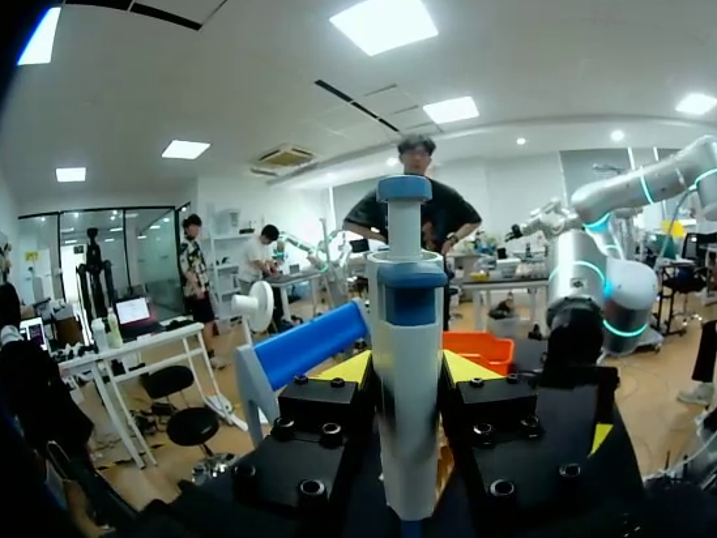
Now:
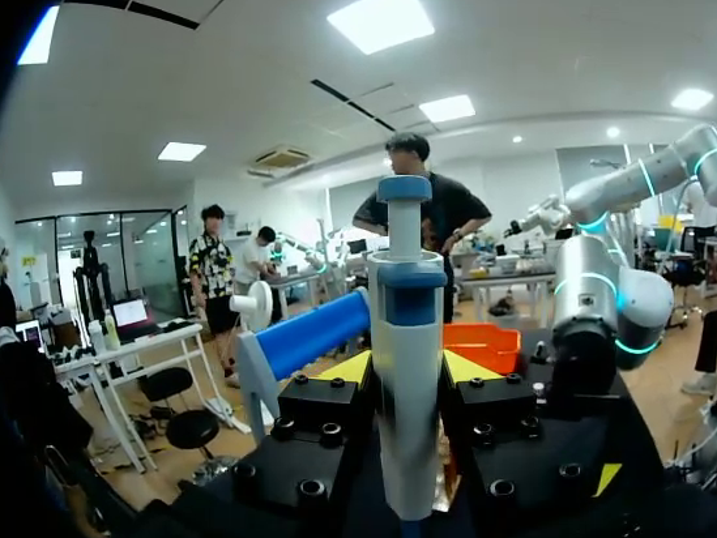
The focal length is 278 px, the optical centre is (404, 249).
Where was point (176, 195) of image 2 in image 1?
[180, 192]
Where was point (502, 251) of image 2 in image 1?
[503, 254]
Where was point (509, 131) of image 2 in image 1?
[513, 132]
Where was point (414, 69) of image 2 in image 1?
[418, 71]
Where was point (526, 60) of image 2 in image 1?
[531, 63]
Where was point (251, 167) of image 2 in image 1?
[254, 166]
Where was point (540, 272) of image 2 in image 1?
[540, 277]
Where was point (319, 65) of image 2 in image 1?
[322, 67]
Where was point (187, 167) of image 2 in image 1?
[191, 165]
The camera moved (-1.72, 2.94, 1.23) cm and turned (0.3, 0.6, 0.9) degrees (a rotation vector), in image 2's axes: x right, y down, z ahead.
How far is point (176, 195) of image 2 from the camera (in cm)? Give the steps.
Match in image 1: (180, 192)
Lens distortion: too large to triangulate
Estimated depth ≈ 402.3 cm
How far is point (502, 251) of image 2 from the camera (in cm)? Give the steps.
Match in image 1: (503, 254)
Lens distortion: small
Corrected for the turn = (503, 254) rotated by (-0.3, -0.6, -0.9) degrees = (500, 254)
Shift in y = 254 − 251 = 3 px, too small to triangulate
Estimated depth ≈ 252.3 cm
